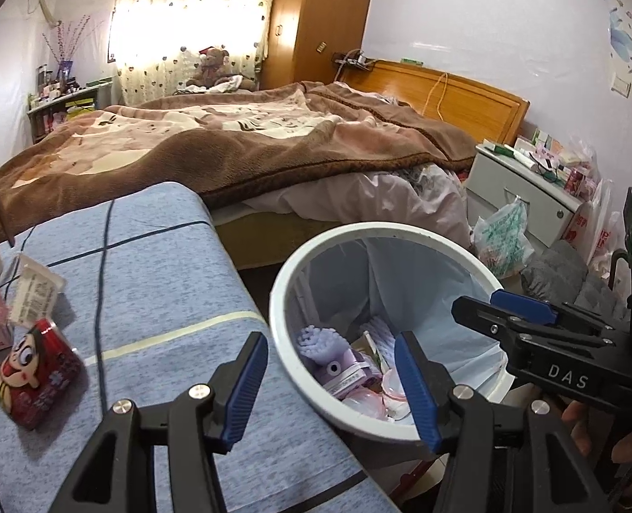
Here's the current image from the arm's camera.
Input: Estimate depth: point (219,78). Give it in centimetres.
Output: ~197.8 centimetres.
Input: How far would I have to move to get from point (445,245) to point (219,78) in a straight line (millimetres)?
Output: ~2502 millimetres.
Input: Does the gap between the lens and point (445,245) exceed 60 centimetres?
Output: No.
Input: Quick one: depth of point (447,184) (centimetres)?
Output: ~76.8 centimetres.
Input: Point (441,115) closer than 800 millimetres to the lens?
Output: No.
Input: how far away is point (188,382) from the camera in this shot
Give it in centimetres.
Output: ~16.8 centimetres.
